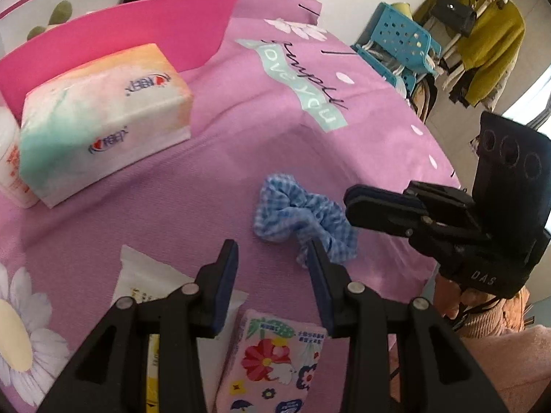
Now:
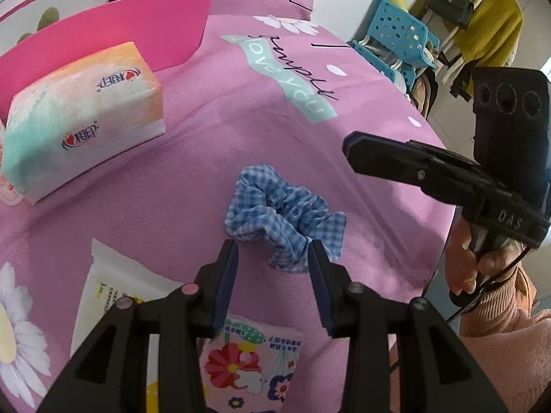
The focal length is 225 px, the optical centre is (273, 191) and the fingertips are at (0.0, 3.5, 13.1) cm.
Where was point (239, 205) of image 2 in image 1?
[267, 209]
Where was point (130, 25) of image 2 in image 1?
[151, 27]
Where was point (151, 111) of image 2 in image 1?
[181, 118]
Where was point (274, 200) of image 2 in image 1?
[297, 204]
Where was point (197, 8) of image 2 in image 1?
[219, 13]
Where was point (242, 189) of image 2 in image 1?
[269, 194]
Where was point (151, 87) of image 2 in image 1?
[183, 94]
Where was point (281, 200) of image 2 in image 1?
[303, 205]
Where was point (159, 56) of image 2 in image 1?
[179, 59]
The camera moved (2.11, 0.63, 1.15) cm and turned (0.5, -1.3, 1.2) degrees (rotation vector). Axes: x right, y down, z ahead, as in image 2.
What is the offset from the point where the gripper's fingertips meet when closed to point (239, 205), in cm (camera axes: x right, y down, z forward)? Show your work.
Same point in image 1: (267, 209)
Lens distortion: small
Corrected for the turn = (267, 209) rotated by (-0.5, 1.3, -1.2) degrees = (273, 211)
Disparity in x = 273 − 239 = 34 px
Pixels from centre = 273 − 273 = 0 px
Depth = (focal length × move right − pixels from centre × move ahead) ÷ disparity = (225 × 2.11 − 0 × 1.15) ÷ 34 = (474.75 − 0) ÷ 34 = 474.75 ÷ 34 = 14.0 cm
Right of the camera = (x − centre x) × depth ÷ focal length = (239 − 273) × 14.0 ÷ 225 = -2.1 cm
Down from the camera = (y − centre y) × depth ÷ focal length = (205 − 191) × 14.0 ÷ 225 = 0.9 cm
Offset = (right, down, depth) − fingertips = (-2.1, 0.9, 14.0) − (0.0, 3.5, 13.1) = (-2.1, -2.6, 0.9) cm
If I closed now, would that point be between the fingertips? no
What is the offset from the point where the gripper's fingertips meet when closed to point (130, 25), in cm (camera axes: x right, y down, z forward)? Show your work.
Same point in image 1: (151, 27)
Lens distortion: too large to triangulate
Depth by eye ≈ 11.8 cm
Right of the camera ≈ -11.8 cm
Down from the camera ≈ -13.7 cm
Offset = (right, down, depth) − fingertips = (-11.8, -13.7, 11.8) − (0.0, 3.5, 13.1) = (-11.8, -17.2, -1.3) cm
If I closed now, would that point be between the fingertips? no
